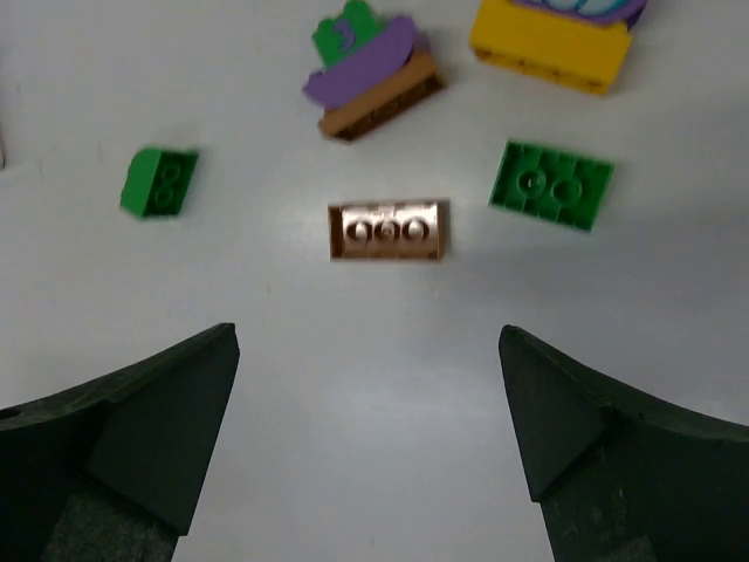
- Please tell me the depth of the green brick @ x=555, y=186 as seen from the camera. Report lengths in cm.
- The camera is 20.9 cm from the green brick @ x=555, y=186.
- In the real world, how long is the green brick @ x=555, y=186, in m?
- 0.047 m or so.
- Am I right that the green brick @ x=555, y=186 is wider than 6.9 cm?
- No.
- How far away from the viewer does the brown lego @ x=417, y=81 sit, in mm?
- Roughly 211 mm.
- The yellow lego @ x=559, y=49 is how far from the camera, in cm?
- 18.8 cm, roughly.
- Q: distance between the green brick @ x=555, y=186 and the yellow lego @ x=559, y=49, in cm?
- That's roughly 5.7 cm.
